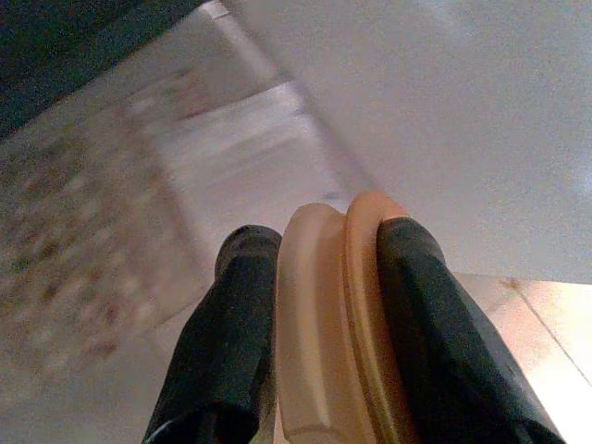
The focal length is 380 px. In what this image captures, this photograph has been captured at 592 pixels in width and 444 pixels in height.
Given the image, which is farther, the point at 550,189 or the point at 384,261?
the point at 550,189

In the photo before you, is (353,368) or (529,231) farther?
(529,231)

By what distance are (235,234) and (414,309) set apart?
4.9cm

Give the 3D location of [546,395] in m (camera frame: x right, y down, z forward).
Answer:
(0.451, 0.319, 0.685)

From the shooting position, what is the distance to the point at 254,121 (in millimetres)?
694

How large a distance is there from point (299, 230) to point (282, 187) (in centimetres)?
60.2

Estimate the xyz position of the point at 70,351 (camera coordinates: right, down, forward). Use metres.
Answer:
(-0.403, 0.227, 0.647)

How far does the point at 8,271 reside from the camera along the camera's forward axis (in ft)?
2.15

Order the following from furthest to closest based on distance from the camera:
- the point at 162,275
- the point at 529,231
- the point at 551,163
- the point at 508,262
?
the point at 162,275
the point at 508,262
the point at 529,231
the point at 551,163

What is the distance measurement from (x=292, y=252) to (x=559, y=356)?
79.5 centimetres

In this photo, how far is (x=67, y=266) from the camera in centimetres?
65.9

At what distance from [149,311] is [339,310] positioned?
0.66 metres

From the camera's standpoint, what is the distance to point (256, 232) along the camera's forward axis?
0.09 metres

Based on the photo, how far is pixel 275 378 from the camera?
2.39 inches

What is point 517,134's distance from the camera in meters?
0.31

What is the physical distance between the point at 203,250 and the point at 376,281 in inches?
24.55

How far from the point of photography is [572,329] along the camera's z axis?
68.0 centimetres

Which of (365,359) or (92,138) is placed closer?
(365,359)

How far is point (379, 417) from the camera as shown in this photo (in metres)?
0.06

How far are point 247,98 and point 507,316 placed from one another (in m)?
0.63

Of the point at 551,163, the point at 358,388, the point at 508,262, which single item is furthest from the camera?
the point at 508,262

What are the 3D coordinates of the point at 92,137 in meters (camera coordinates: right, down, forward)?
(-0.401, -0.163, 0.714)

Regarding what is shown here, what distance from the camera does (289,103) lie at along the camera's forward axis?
69.0 centimetres
